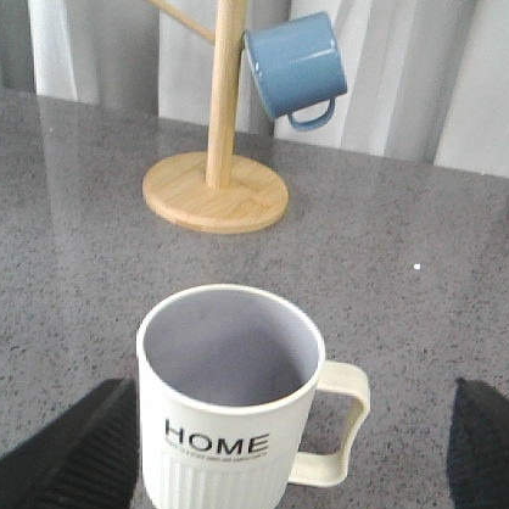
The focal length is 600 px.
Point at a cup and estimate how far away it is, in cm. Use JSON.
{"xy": [294, 57], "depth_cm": 45.9}
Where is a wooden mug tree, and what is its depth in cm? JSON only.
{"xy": [218, 191], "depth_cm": 54.1}
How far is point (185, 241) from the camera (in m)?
0.49
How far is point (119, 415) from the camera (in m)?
0.11
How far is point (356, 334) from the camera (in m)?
0.43
